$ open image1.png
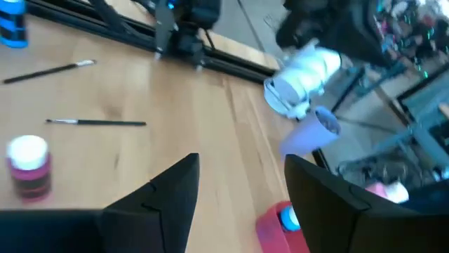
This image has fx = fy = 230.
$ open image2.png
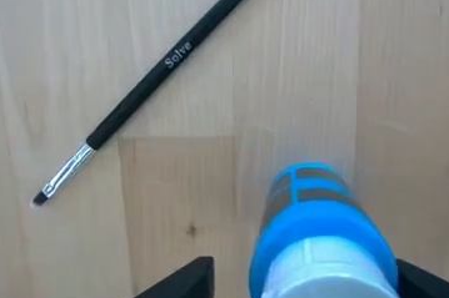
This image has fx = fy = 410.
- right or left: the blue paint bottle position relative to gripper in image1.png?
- Left.
